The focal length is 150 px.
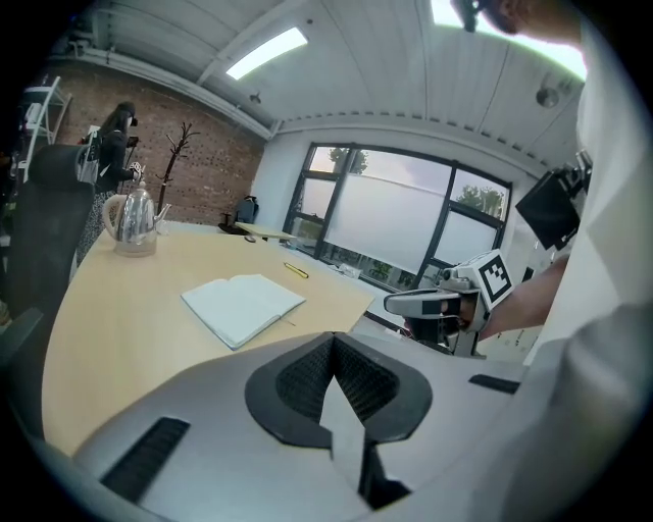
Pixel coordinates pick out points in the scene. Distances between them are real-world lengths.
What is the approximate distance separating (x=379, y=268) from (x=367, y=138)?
7.384 feet

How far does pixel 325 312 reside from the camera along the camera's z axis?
0.468 metres

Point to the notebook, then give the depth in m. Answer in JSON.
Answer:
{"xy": [243, 307], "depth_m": 0.340}

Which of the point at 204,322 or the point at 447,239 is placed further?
the point at 447,239

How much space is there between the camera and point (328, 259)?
2.752m

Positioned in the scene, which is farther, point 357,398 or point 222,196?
point 222,196

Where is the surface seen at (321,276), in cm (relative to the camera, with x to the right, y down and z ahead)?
(-3.8, 8.6, 77.2)

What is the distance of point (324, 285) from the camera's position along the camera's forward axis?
2.212 ft

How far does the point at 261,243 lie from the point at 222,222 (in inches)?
108.49

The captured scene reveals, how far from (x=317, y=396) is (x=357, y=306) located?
0.528m

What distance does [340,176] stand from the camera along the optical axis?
8.349ft

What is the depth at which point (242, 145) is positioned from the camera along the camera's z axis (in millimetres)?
2585

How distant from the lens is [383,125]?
1863 millimetres

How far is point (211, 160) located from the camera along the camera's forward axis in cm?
223.5

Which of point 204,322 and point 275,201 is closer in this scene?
point 204,322

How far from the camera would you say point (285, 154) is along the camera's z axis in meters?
2.838

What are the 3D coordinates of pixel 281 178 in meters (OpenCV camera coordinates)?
(-1.000, -1.681, 2.886)

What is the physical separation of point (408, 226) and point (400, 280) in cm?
82.3
